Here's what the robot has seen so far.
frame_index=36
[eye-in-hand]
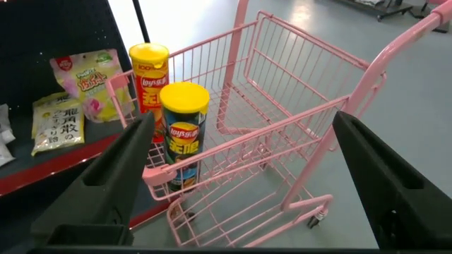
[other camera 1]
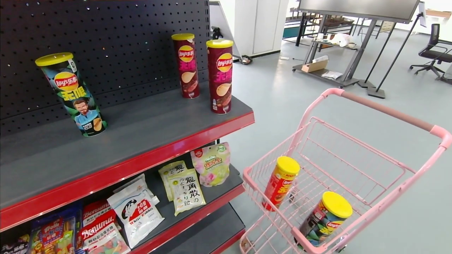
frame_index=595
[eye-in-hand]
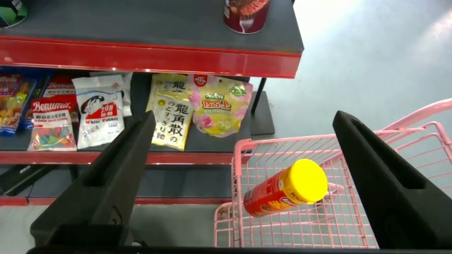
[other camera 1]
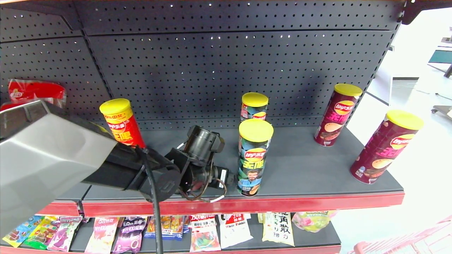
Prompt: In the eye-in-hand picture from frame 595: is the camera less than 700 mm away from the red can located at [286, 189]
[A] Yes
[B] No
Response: [A]

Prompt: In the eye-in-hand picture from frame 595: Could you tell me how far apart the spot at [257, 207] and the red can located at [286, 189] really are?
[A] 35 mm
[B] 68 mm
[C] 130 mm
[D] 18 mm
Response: [C]

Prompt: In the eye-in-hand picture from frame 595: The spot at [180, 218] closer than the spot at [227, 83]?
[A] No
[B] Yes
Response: [A]

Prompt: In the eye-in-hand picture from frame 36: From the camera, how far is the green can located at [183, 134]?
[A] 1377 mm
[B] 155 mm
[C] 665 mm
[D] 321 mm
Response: [D]

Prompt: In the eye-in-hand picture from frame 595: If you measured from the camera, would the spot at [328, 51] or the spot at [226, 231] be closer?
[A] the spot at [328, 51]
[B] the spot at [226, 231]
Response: [B]

